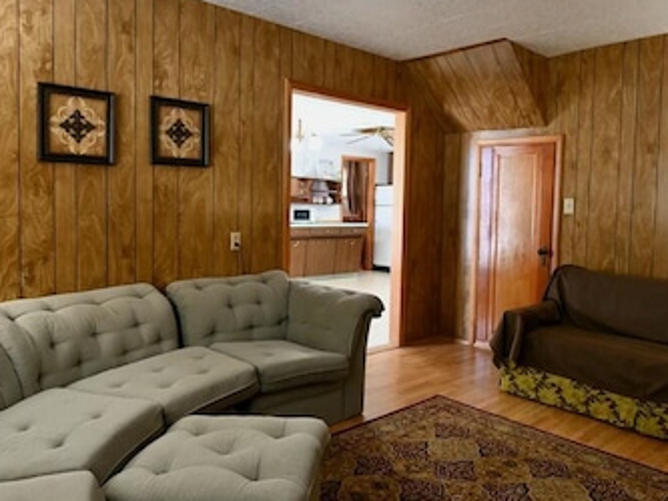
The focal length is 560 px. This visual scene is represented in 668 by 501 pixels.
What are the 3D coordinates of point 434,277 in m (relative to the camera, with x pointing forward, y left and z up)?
(5.42, -0.97, -0.27)

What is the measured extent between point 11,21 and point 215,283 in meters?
1.77

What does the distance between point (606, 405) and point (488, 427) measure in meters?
0.79

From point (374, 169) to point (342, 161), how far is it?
2.42ft

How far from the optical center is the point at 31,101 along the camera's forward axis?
2922 mm

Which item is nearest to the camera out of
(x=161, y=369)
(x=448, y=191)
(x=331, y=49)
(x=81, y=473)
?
(x=81, y=473)

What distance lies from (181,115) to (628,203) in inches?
131

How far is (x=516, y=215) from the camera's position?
4.93m

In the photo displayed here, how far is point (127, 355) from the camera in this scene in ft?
9.50

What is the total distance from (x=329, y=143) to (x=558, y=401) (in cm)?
776

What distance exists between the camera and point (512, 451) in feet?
9.61

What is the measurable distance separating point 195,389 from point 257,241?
1.65 metres

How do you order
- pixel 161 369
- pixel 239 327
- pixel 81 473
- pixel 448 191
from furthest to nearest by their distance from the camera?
pixel 448 191
pixel 239 327
pixel 161 369
pixel 81 473

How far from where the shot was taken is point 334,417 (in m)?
3.23

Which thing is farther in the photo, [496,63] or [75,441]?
[496,63]

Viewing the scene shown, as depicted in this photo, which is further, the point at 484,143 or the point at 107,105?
the point at 484,143

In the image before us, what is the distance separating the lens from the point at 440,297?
5.50 m

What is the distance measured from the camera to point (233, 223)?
3839 millimetres

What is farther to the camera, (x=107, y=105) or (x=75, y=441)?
(x=107, y=105)

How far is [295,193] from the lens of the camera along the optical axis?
10.7 m

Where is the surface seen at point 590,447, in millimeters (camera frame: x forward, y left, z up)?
(3018, -1397, -1079)

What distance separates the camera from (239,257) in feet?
12.8

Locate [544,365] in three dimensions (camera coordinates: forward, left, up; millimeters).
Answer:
(3727, -1411, -777)
